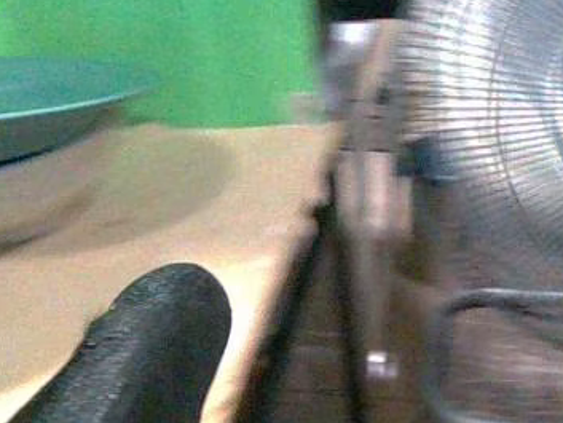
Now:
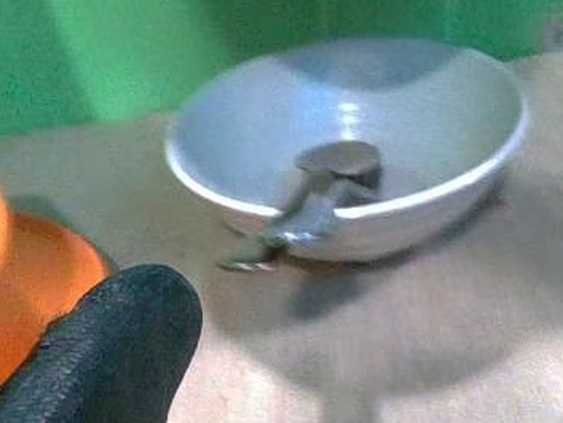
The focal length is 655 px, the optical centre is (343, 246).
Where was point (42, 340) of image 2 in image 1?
on the gripper
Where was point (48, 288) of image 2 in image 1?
out of view
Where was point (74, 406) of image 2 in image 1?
on the gripper
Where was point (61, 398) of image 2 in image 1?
on the gripper
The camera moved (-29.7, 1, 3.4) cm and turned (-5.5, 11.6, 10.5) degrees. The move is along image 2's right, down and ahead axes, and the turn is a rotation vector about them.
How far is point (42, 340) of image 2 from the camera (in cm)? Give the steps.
Match in image 1: it moves with the camera, so can't triangulate
Depth ≈ 7.4 cm
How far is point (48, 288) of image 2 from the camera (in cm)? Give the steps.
Match in image 1: out of view, so can't triangulate
Depth ≈ 26.9 cm
